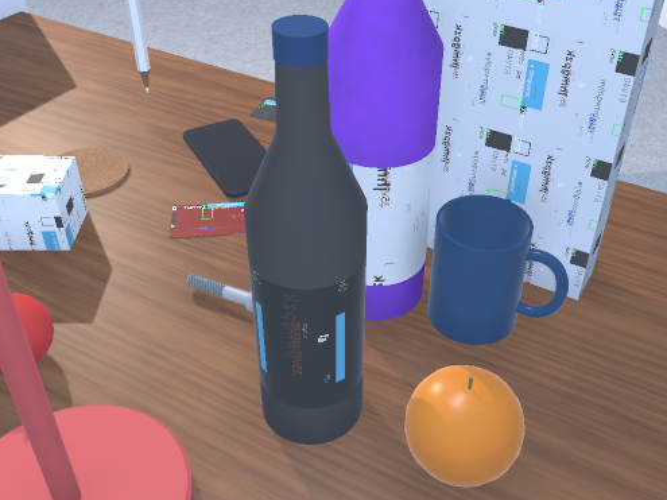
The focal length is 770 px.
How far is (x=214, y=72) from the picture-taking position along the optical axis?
1.034 metres

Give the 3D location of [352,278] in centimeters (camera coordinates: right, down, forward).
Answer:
(1.2, 1.8, 47.7)

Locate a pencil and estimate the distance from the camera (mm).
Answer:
[132,6], 420 mm

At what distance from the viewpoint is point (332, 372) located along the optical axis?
0.517m

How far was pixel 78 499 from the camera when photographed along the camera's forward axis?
0.510m

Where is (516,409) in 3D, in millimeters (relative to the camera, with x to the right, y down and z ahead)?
(121, 105, 504)

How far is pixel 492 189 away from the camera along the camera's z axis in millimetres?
659

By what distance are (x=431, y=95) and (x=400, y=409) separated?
0.774ft

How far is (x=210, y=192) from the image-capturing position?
81.2cm

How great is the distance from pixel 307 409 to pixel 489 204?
23.1cm

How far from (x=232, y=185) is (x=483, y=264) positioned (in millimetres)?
325

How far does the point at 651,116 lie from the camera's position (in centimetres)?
265.4

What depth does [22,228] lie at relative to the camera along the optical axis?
72.0 cm

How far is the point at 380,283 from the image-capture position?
632mm

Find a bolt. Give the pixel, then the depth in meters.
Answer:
[221,290], 0.671 meters

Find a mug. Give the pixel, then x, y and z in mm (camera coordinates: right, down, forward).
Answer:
(485, 278), at (118, 22, 589)

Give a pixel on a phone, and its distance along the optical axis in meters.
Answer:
[228,154], 0.855 meters

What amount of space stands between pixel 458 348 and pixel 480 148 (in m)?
0.168
